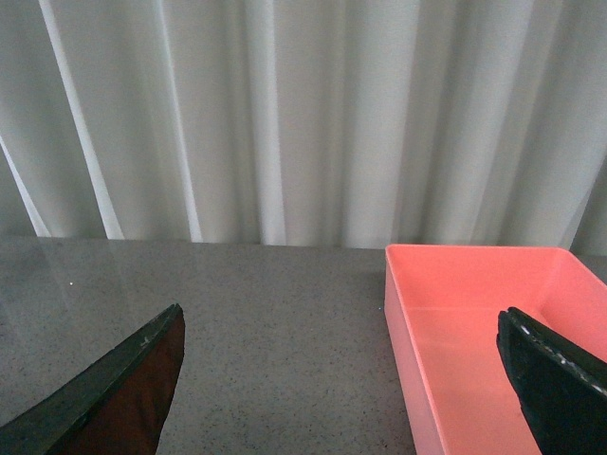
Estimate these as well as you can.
| camera-nearest of pixel [342, 233] and pixel [197, 411] | pixel [197, 411] |
| camera-nearest of pixel [285, 273] and pixel [359, 328] | pixel [359, 328] |
| camera-nearest of pixel [327, 391] and pixel [42, 267] | pixel [327, 391] |
| pixel [409, 163] range from camera | 633 millimetres |
| true distance pixel [197, 411] to pixel [327, 391] | 144 millimetres |
| 3D dist pixel [409, 163] to pixel [359, 328] | 292 millimetres |
